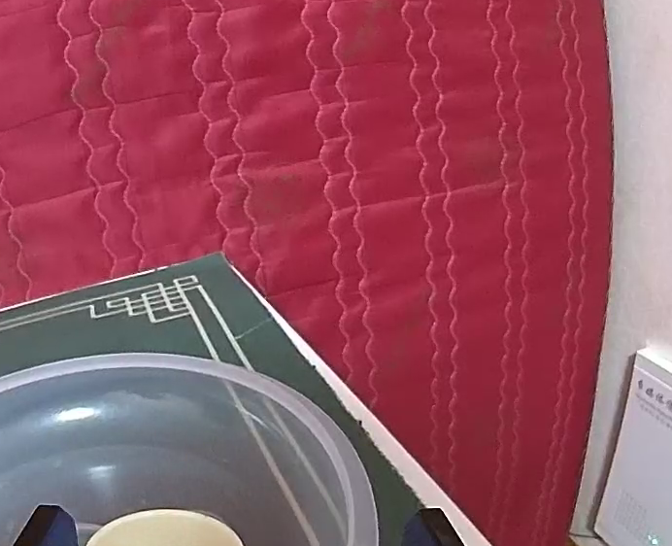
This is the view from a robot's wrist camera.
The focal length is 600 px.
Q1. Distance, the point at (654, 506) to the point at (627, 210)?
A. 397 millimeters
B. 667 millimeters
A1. A

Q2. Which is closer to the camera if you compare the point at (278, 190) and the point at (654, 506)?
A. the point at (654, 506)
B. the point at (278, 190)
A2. B

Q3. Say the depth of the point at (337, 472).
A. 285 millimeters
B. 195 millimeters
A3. B

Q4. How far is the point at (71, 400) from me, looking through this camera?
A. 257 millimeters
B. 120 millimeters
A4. A

